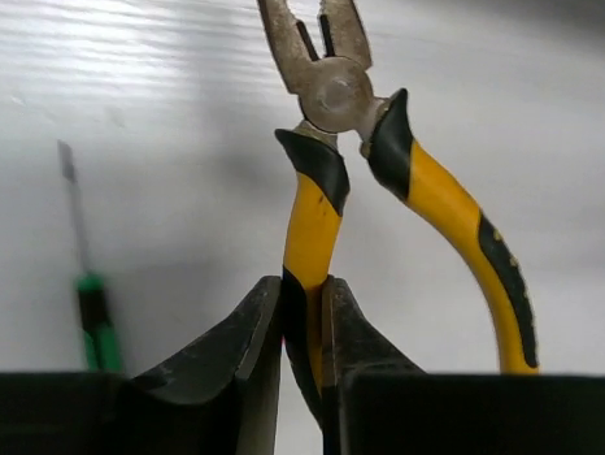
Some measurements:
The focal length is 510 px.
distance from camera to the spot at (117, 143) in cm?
about 19.8 cm
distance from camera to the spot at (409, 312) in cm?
about 26.1 cm
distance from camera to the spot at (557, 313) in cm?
about 29.8 cm
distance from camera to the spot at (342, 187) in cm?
about 13.0 cm
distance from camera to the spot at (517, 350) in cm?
about 14.0 cm
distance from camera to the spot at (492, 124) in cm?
about 25.5 cm
